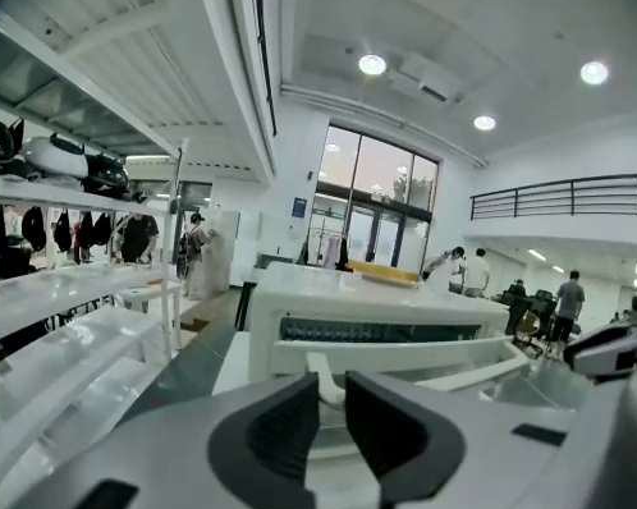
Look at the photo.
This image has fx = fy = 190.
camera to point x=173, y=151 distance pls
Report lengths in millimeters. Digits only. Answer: 1088
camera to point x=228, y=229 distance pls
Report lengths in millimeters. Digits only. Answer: 3850
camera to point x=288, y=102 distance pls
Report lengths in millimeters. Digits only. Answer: 4274
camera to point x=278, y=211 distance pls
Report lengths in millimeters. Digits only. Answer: 4392
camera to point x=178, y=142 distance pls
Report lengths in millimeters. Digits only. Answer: 2736
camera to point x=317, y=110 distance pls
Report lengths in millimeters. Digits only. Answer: 4419
